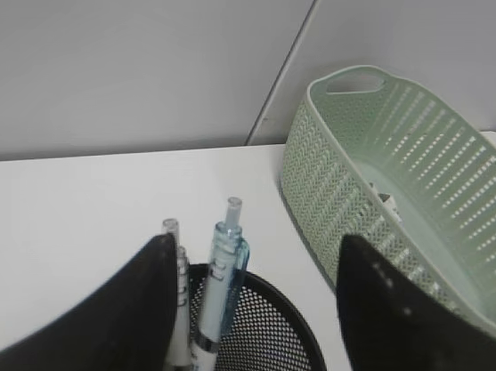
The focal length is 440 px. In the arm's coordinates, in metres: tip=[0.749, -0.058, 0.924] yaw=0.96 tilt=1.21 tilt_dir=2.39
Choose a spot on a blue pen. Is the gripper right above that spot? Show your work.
Blue pen: at (223, 275)
Going straight down, the gripper lands at: (189, 358)
Offset right in the image ~ 0.001 m
Offset up in the image ~ 0.016 m
Image right, in the arm's axes = (cos(yaw), sin(yaw)) = (cos(0.96), sin(0.96)) = (0.574, 0.819)
Image up, in the arm's axes = (-sin(yaw), cos(yaw)) = (-0.819, 0.574)
Move = offset right * image right + offset up * image up = 0.001 * (0.574, 0.819) + 0.016 * (-0.819, 0.574) = (-0.013, 0.010) m
Target = tip + move = (0.749, -0.058) + (-0.013, 0.010) = (0.736, -0.048) m
Length of the move = sqrt((-0.013)**2 + 0.010**2) = 0.016 m
Lined up (within 0.02 m)? 0.016 < 0.02, so yes
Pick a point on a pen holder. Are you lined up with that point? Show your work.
Pen holder: at (294, 329)
Going straight down, the gripper lands at: (189, 358)
Offset right in the image ~ 0.039 m
Offset up in the image ~ 0.013 m
Image right, in the arm's axes = (cos(yaw), sin(yaw)) = (cos(0.96), sin(0.96)) = (0.574, 0.819)
Image up, in the arm's axes = (-sin(yaw), cos(yaw)) = (-0.819, 0.574)
Move = offset right * image right + offset up * image up = 0.039 * (0.574, 0.819) + 0.013 * (-0.819, 0.574) = (0.012, 0.039) m
Target = tip + move = (0.749, -0.058) + (0.012, 0.039) = (0.761, -0.019) m
Length of the move = sqrt(0.012**2 + 0.039**2) = 0.041 m
Lined up (within 0.02 m)? 0.041 >= 0.02, so no
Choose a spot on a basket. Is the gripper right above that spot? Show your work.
Basket: at (382, 165)
Going straight down, the gripper lands at: (189, 358)
Offset right in the image ~ 0.182 m
Offset up in the image ~ 0.229 m
Image right, in the arm's axes = (cos(yaw), sin(yaw)) = (cos(0.96), sin(0.96)) = (0.574, 0.819)
Image up, in the arm's axes = (-sin(yaw), cos(yaw)) = (-0.819, 0.574)
Move = offset right * image right + offset up * image up = 0.182 * (0.574, 0.819) + 0.229 * (-0.819, 0.574) = (-0.083, 0.281) m
Target = tip + move = (0.749, -0.058) + (-0.083, 0.281) = (0.666, 0.223) m
Length of the move = sqrt((-0.083)**2 + 0.281**2) = 0.293 m
Lined up (within 0.02 m)? 0.293 >= 0.02, so no
